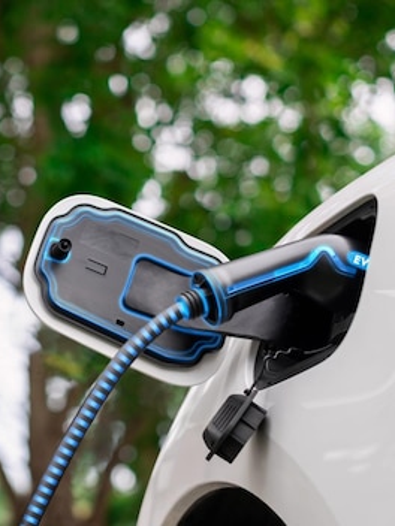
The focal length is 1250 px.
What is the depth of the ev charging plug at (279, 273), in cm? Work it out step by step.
Edge pixels: (201, 314), (368, 256)
Actual span ≈ 16.6 cm
Span in pixels = √((368 − 201)² + (314 − 256)²) = 177 px
Depth = focal length × actual span / span in pixels = 1250 × 16.6 / 177 = 117.2 cm
